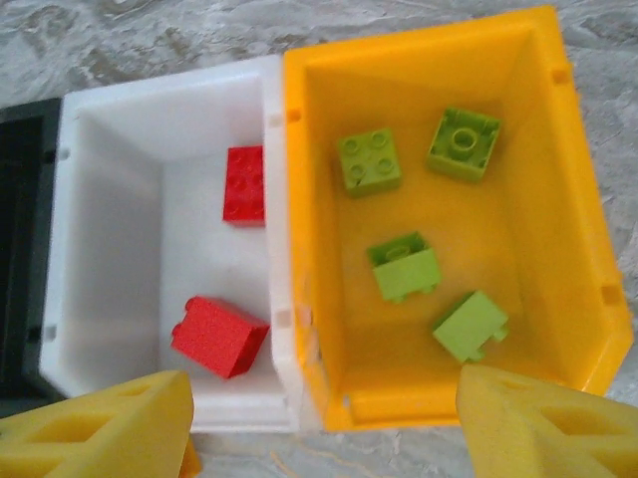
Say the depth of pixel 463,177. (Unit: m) 0.223 m
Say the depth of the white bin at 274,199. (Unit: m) 0.170 m
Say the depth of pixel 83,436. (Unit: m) 0.072 m
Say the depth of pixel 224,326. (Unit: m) 0.210 m
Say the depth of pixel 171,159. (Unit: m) 0.267 m
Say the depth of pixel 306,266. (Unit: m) 0.160 m
